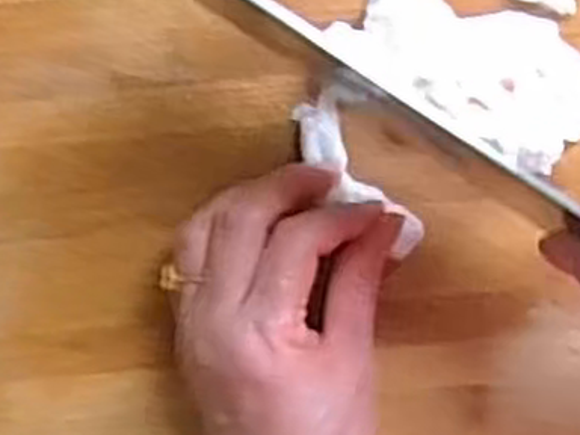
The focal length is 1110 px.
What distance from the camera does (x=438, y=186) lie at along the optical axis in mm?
440

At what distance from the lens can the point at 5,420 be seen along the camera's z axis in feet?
1.50

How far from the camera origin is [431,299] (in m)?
0.45

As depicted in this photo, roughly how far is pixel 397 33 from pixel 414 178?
0.190 ft

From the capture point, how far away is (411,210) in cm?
44.2

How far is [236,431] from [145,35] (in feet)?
0.52

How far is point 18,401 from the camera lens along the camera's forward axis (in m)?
0.46

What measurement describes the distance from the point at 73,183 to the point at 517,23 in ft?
0.61

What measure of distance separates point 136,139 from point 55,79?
0.04 m

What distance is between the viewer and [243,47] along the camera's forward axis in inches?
17.27

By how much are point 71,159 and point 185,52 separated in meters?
0.06

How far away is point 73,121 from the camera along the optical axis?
445mm

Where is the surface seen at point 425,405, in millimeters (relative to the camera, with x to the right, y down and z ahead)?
(55, 77, 452)

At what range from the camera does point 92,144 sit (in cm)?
44.7

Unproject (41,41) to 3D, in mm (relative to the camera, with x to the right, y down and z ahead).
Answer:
(-97, -69, 442)

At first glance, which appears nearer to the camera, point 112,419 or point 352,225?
point 352,225

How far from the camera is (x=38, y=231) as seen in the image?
45.3 cm

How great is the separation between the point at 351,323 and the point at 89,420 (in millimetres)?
122

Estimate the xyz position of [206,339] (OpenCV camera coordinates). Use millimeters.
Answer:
(-30, 43, 397)
